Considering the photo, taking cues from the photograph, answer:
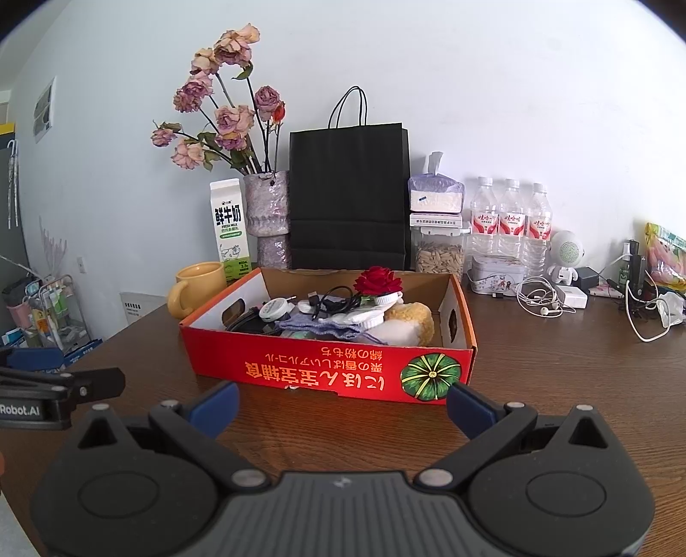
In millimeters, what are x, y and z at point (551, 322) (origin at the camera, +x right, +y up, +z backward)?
(353, -22, -460)

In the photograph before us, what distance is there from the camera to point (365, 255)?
65.8cm

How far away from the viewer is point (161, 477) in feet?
0.162

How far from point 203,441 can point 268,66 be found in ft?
2.913

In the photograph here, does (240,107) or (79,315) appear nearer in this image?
(240,107)

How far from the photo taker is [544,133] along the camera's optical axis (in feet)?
1.704

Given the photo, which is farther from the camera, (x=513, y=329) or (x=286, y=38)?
(x=286, y=38)

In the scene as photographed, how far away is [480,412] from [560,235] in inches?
25.94

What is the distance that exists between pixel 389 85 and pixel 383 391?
0.653 metres

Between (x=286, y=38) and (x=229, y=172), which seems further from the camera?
(x=229, y=172)

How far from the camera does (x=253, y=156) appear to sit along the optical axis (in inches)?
24.28

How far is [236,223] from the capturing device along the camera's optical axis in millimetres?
674

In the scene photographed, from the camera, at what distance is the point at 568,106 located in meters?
0.467

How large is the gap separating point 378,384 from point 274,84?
0.766 metres

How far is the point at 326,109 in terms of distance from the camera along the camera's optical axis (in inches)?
25.59

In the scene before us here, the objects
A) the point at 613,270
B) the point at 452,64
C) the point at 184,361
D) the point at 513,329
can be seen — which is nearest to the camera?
the point at 184,361

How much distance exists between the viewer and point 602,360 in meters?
0.343

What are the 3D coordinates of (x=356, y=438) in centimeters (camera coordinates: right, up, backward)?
(1.1, -11.9, -27.7)

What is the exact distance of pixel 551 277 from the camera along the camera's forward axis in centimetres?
60.8

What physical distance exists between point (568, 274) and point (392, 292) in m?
0.488

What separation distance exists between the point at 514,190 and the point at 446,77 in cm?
29.6

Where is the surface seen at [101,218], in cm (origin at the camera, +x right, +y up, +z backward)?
(-105.8, 39.6, -105.4)

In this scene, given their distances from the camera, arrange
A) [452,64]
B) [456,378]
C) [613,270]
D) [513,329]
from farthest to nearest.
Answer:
[613,270]
[452,64]
[513,329]
[456,378]
